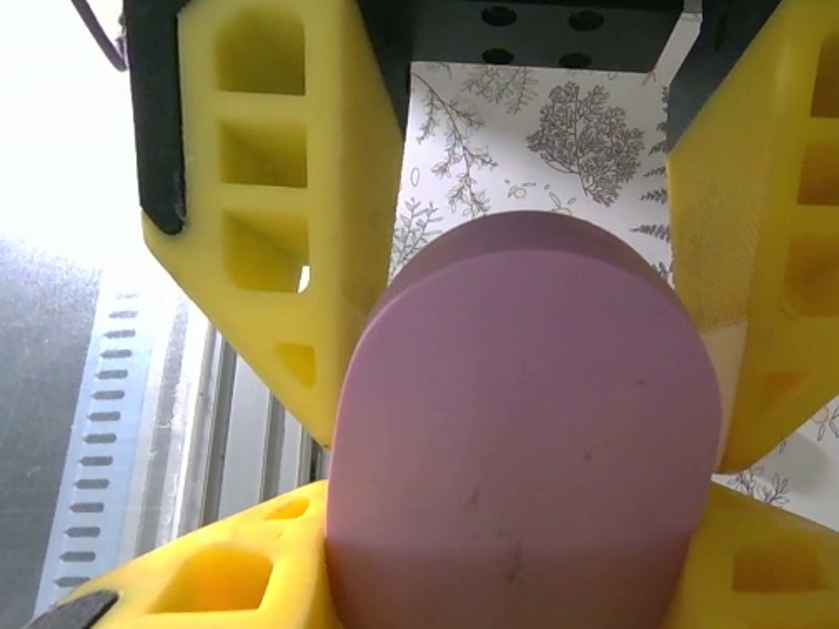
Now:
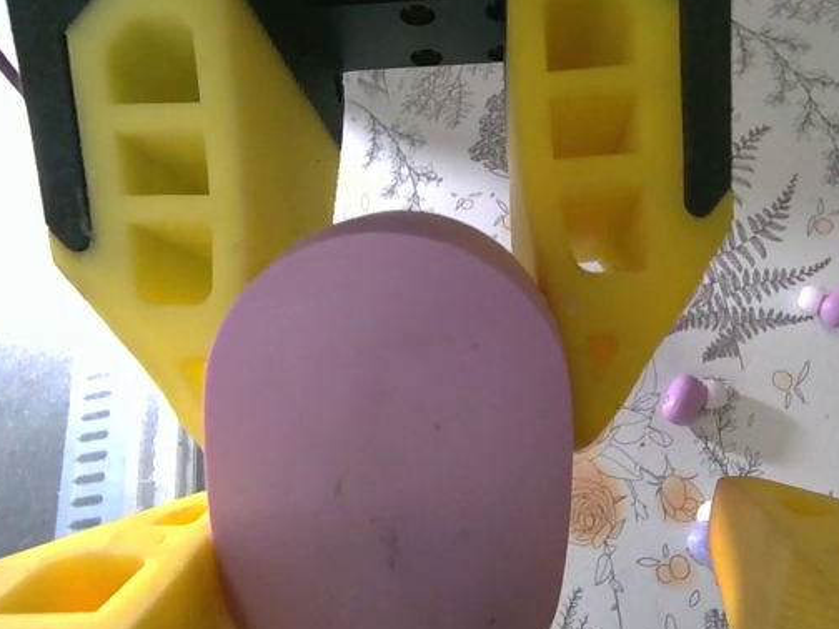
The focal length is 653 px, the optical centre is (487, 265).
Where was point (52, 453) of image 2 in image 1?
[68, 386]
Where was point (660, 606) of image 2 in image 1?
hidden
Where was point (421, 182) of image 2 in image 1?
[475, 164]
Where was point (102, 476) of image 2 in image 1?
[118, 416]
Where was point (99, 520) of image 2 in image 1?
[111, 461]
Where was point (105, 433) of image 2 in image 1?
[125, 373]
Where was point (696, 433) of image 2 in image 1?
hidden
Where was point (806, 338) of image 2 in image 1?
out of view
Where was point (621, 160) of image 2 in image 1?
out of view
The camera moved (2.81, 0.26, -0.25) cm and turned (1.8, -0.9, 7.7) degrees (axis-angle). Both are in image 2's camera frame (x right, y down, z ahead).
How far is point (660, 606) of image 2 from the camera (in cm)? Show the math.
In image 1: hidden, so can't triangulate
Depth ~ 25.3 cm
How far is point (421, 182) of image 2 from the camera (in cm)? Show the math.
In image 1: (475, 164)
Lens distortion: small
With the camera's turn undone = (475, 164) rotated by (-1.8, 0.9, -7.7) degrees = (473, 187)
Parallax in x = 473 - 421 = 52 px
Pixels from centre = 473 - 487 = -14 px
Depth = (focal length * move right - pixels from centre * move ahead) / parallax = (653 * 2.81 - (-14) * (-0.25)) / 52 = (1834.93 - 3.5) / 52 = 1831.43 / 52 = 35.2 cm
